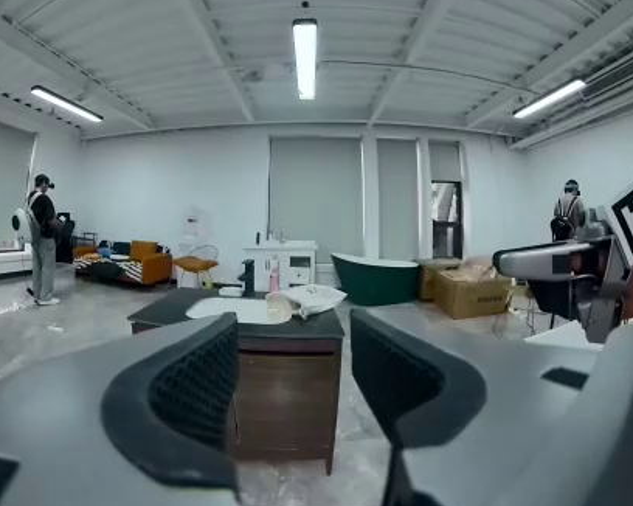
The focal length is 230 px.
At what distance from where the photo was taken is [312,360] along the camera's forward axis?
0.793m

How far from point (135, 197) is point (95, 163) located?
1.358 metres

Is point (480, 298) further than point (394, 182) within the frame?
No

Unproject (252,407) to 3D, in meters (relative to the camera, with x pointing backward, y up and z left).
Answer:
(-0.805, -0.582, 0.221)

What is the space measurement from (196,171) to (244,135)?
100.3cm

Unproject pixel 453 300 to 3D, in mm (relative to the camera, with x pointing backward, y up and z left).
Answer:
(-2580, -586, -1568)

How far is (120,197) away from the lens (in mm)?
3310

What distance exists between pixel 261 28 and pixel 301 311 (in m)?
2.278

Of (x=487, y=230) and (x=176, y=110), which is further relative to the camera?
(x=487, y=230)

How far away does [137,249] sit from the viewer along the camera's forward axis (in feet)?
10.734

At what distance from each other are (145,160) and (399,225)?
453.5 centimetres

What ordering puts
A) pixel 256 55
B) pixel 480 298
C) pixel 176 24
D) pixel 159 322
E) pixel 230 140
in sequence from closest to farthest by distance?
pixel 159 322 < pixel 176 24 < pixel 256 55 < pixel 480 298 < pixel 230 140

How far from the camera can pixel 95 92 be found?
1.745 metres

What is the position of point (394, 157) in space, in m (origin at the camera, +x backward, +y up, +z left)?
(-3.586, 1.530, -1.329)

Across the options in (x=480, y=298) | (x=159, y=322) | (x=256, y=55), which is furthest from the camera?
(x=480, y=298)

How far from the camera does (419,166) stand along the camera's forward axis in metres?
3.574

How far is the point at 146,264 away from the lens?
9.491 feet

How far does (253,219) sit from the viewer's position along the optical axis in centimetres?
350.3

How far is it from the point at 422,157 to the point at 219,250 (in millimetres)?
3649

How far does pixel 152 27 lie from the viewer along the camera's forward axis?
1.148 metres

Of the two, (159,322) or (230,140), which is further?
(230,140)

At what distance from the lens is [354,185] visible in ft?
11.976

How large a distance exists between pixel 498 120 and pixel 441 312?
10.855 feet
